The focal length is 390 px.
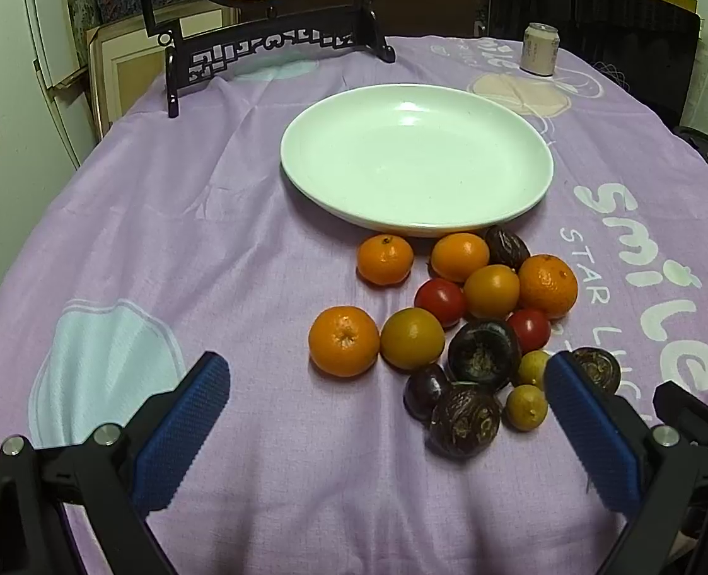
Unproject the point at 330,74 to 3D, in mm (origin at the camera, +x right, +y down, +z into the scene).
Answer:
(-44, -338, 552)

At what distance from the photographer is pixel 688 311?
22.9 centimetres

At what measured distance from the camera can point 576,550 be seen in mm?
142

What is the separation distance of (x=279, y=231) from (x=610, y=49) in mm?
1471

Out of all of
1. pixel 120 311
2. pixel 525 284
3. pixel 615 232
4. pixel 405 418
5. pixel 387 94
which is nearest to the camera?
pixel 405 418

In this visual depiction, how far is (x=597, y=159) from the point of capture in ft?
1.202

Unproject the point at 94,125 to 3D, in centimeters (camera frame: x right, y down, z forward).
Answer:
(-111.3, -63.4, 125.4)

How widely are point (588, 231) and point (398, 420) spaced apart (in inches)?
9.44

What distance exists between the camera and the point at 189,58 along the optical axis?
1.647 feet

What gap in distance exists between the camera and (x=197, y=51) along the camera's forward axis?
0.500m

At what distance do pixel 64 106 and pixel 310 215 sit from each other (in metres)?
1.438

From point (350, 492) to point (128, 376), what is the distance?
0.157 m

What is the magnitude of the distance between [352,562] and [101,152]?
0.541 metres

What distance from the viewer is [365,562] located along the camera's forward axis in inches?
6.03

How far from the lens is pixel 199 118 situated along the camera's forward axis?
18.64 inches

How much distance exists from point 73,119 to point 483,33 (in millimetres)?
1601

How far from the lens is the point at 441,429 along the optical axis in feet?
0.579

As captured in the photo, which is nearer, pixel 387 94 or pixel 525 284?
pixel 525 284

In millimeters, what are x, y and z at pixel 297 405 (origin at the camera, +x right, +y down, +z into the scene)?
(-33, 69, 216)

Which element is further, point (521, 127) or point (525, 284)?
point (521, 127)

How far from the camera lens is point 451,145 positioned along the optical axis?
1.241ft

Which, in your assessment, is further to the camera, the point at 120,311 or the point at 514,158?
the point at 514,158

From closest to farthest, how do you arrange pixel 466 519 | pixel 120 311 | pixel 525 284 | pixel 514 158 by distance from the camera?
pixel 466 519, pixel 525 284, pixel 120 311, pixel 514 158
